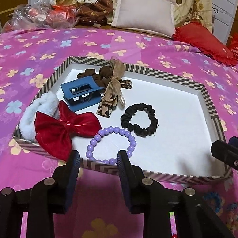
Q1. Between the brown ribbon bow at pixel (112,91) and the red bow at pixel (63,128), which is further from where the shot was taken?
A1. The brown ribbon bow, I'd say.

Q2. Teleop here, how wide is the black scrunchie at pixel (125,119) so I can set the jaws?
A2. I'd put it at 6.2 cm.

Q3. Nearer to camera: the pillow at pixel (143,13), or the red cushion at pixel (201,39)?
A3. That would be the red cushion.

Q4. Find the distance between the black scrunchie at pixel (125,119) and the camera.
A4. I'd say 22.9 cm.

